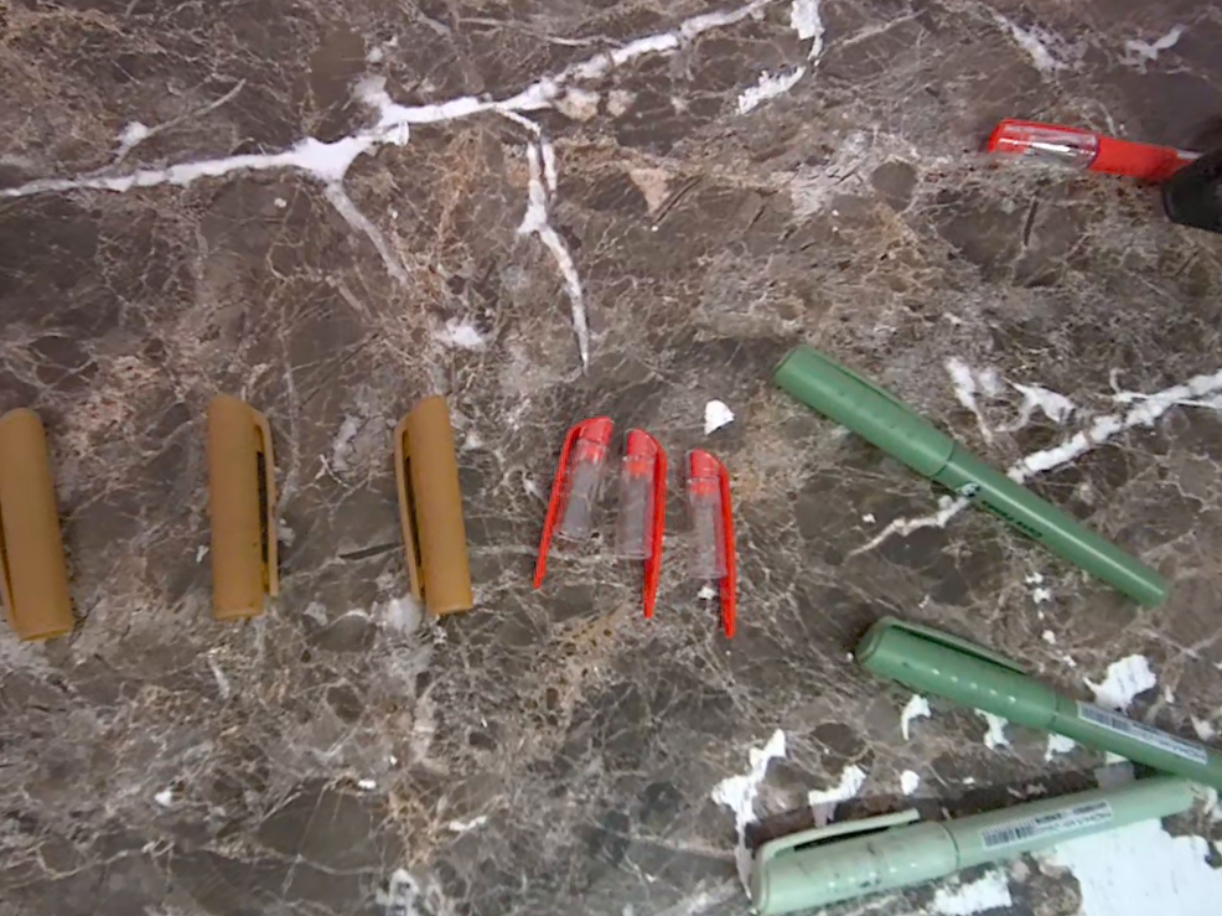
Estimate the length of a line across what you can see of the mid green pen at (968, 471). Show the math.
Physical size ≈ 13.8 cm
Edges: (784, 359), (1167, 593)
Apparent size = √((1167 − 784)² + (593 − 359)²) = 449 px
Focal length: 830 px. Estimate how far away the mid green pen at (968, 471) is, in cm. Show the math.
Distance from the camera = focal length × physical size / apparent size = 830 × 13.8 / 449 = 25.5 cm
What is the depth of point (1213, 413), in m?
0.280
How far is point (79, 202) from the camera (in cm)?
25.0
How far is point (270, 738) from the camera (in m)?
0.229
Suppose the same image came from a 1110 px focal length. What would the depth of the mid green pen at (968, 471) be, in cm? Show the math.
Distance from the camera = focal length × physical size / apparent size = 1110 × 13.8 / 449 = 34.1 cm
